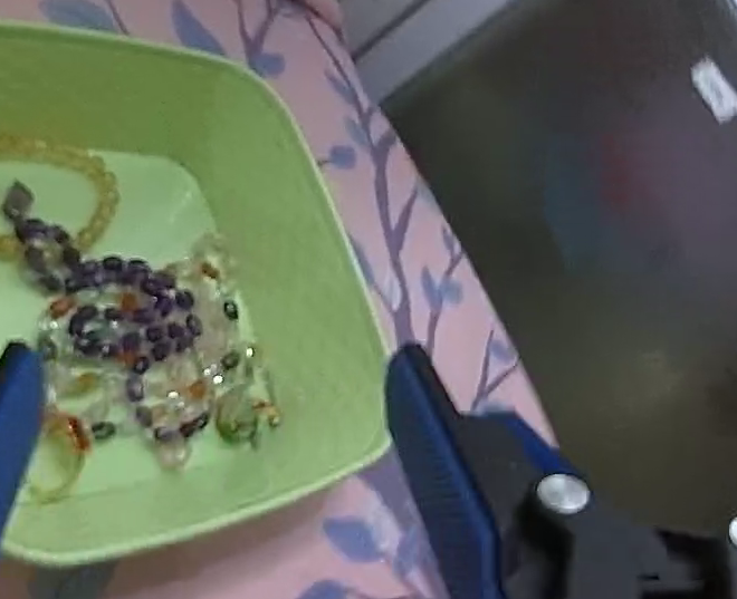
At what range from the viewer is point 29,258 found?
0.717ft

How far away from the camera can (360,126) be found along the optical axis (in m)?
0.431

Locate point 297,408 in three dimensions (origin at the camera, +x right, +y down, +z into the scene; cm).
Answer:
(-2.7, 4.4, 27.6)

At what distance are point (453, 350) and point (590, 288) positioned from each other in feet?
0.562

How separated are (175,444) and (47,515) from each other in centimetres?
6.5

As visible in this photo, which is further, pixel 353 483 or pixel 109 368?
pixel 353 483

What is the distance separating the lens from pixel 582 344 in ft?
1.743

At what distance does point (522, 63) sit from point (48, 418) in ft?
1.388

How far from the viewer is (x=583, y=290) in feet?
1.702

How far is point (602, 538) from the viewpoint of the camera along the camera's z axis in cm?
7.5

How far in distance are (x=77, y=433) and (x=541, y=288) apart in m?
0.405

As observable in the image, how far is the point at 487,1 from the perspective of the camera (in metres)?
0.480

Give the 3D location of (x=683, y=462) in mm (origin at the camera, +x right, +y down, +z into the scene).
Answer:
(260, 136, 509)

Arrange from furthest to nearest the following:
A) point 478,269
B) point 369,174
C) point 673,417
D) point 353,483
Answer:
point 478,269, point 673,417, point 369,174, point 353,483

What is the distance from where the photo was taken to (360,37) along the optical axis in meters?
0.541

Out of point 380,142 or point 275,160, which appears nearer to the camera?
point 275,160

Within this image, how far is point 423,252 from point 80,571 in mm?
278

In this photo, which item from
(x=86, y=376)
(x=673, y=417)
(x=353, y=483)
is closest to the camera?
(x=86, y=376)

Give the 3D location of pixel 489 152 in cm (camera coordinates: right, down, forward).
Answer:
(9.8, -11.2, 53.0)

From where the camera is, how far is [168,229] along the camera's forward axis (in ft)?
0.912

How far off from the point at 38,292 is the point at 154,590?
0.114m

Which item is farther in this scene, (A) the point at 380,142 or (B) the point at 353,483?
(A) the point at 380,142

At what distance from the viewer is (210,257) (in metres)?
0.285
